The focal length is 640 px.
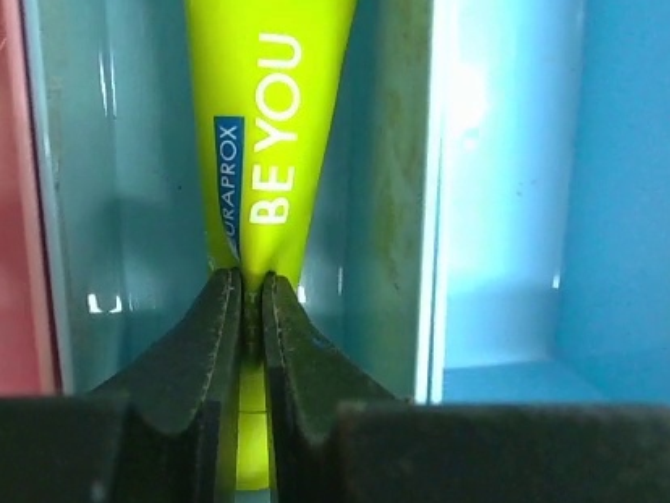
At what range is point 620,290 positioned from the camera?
19.1 centimetres

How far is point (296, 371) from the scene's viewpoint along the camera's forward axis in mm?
89

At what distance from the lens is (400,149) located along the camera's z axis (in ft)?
0.445

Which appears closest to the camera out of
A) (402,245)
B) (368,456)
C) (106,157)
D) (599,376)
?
(368,456)

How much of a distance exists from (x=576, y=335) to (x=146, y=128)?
0.491 feet

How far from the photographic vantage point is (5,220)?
0.569 feet

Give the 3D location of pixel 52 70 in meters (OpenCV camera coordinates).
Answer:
(-0.052, -0.034, 0.110)

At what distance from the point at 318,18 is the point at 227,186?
0.041m

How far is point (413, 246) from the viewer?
5.18 inches

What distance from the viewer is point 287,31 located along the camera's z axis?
0.130 metres

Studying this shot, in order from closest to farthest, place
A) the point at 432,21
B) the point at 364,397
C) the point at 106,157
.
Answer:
the point at 364,397
the point at 432,21
the point at 106,157

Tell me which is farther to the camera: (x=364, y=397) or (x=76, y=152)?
(x=76, y=152)

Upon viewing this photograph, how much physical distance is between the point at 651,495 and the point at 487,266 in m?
0.183

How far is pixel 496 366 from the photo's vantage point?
0.222 meters

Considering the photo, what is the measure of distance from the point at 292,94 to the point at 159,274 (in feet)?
0.265

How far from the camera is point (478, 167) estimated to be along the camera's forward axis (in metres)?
0.203

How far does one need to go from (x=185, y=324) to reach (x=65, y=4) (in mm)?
70

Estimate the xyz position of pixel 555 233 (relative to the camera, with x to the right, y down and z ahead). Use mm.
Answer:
(71, -6, 215)

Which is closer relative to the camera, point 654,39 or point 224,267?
point 224,267

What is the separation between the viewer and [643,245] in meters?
0.180

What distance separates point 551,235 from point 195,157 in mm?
117

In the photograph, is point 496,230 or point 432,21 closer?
point 432,21

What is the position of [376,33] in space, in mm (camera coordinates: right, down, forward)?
(9, -51, 146)
